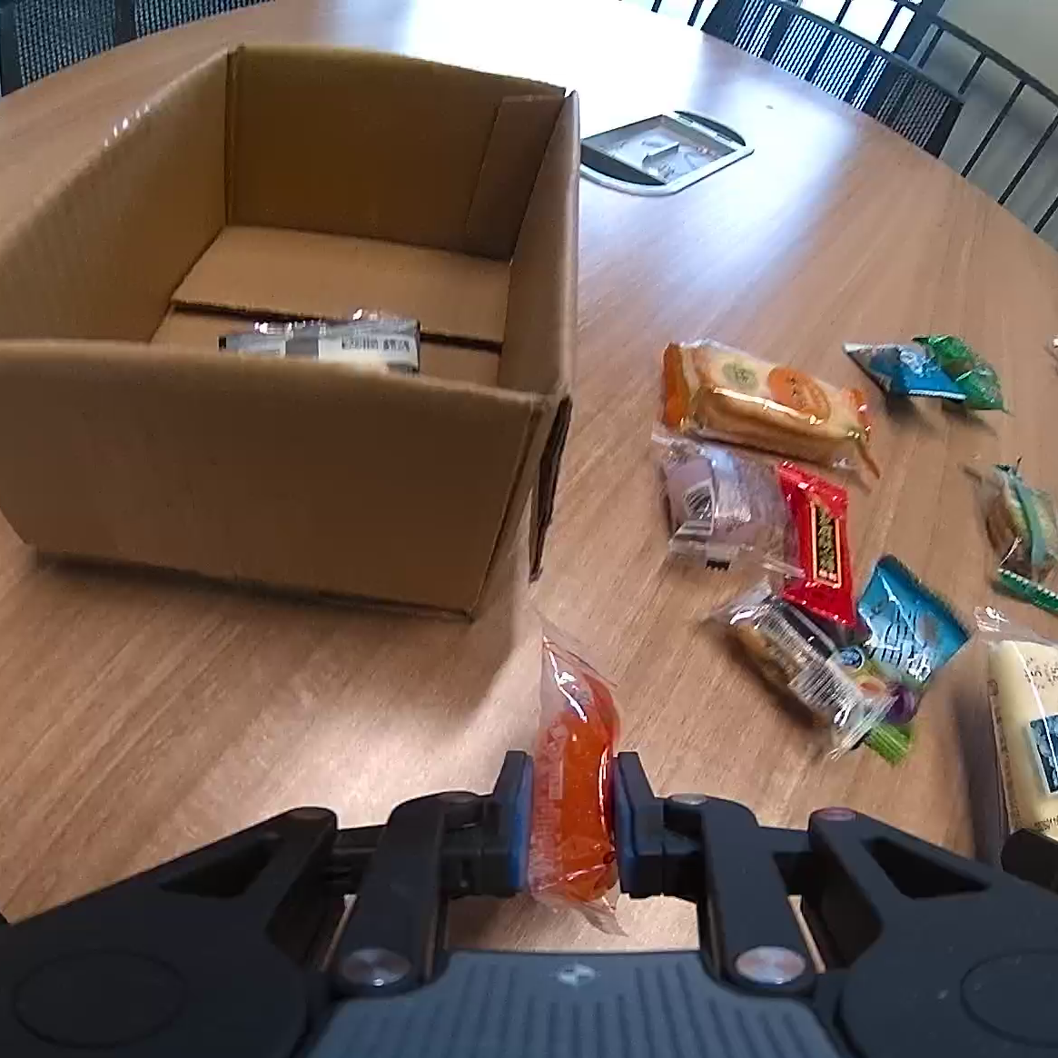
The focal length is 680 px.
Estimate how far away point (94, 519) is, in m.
0.149
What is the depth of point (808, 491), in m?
0.262
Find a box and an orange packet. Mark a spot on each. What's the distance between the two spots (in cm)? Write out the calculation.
Box: pixel (244, 454), depth ≈ 13.2 cm
Orange packet: pixel (576, 781), depth ≈ 14.6 cm
Difference in the image plane ≈ 10.1 cm
Depth difference = 14.6 - 13.2 = 1.4 cm
Distance = sqrt(difference in the image plane^2 + depth difference^2) = sqrt(10.1^2 + 1.4^2) = 10.2 cm
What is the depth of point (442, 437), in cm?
13.0
